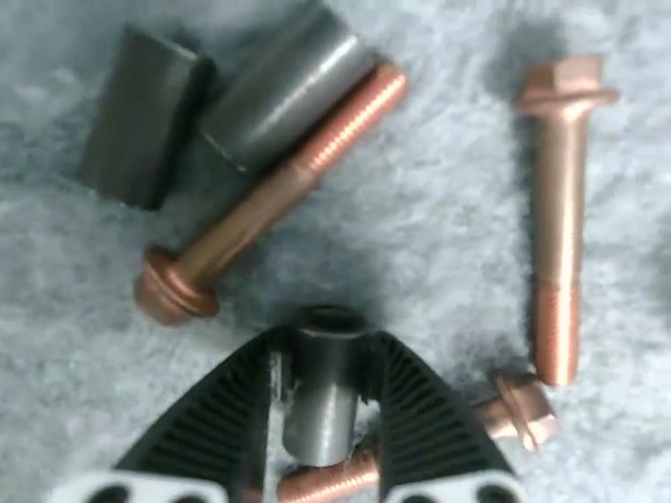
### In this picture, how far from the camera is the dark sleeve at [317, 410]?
The depth of the dark sleeve at [317, 410] is 109mm.

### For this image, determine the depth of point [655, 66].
From the lens, point [655, 66] is about 106mm away.

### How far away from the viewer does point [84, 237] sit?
From the lens, point [84, 237] is about 119mm away.

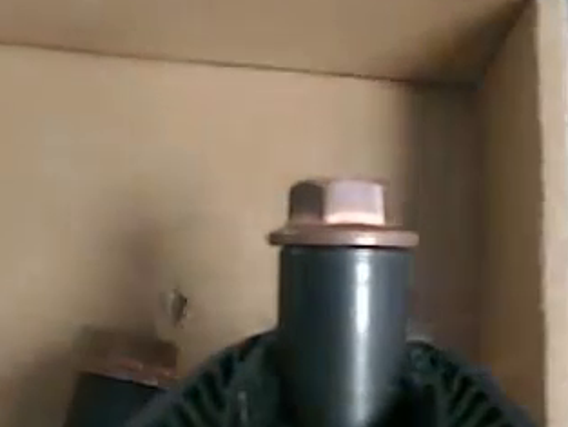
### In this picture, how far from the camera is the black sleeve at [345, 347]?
The depth of the black sleeve at [345, 347] is 106mm.

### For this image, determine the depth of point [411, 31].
From the lens, point [411, 31] is about 172mm away.

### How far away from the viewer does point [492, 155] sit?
From the lens, point [492, 155] is about 179mm away.

